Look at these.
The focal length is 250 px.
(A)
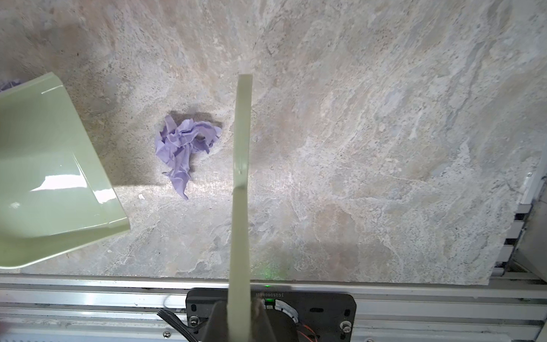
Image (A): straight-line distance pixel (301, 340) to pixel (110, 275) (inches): 9
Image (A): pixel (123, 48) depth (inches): 8
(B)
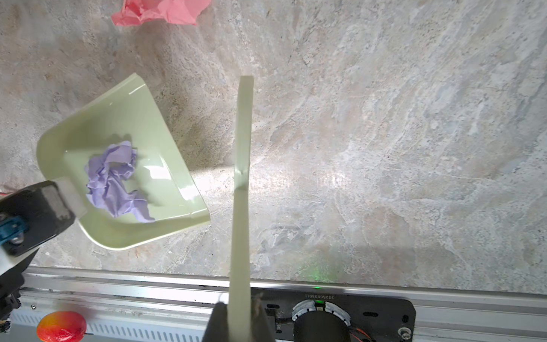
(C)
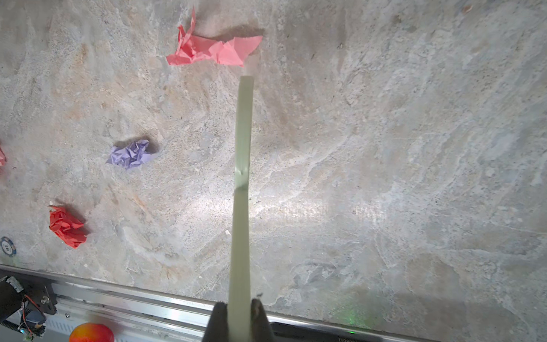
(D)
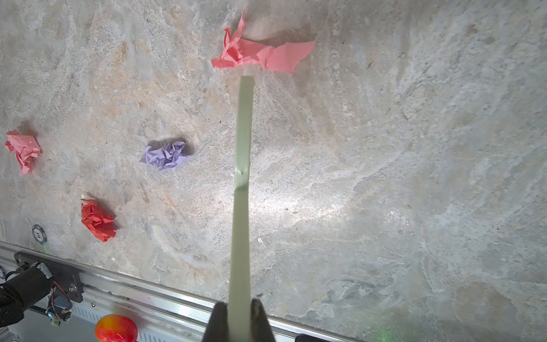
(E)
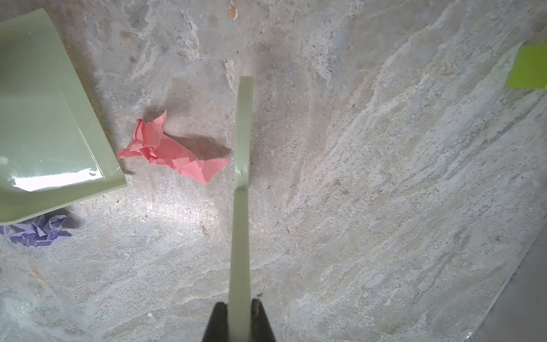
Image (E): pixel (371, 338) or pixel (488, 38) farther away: pixel (371, 338)
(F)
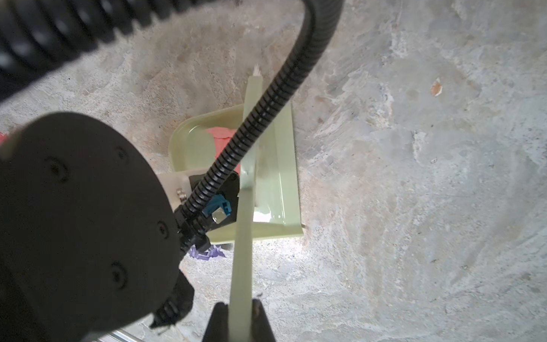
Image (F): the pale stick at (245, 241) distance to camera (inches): 4
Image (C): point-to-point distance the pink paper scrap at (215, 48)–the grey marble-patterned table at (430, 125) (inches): 8
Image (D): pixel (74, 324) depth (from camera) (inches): 19
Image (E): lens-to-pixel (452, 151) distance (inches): 10
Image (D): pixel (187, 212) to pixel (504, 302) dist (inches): 13
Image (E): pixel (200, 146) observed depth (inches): 9
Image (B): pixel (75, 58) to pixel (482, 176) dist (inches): 16
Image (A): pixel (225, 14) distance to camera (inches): 8
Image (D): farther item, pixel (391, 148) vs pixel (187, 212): pixel (187, 212)
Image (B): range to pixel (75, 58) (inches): 9
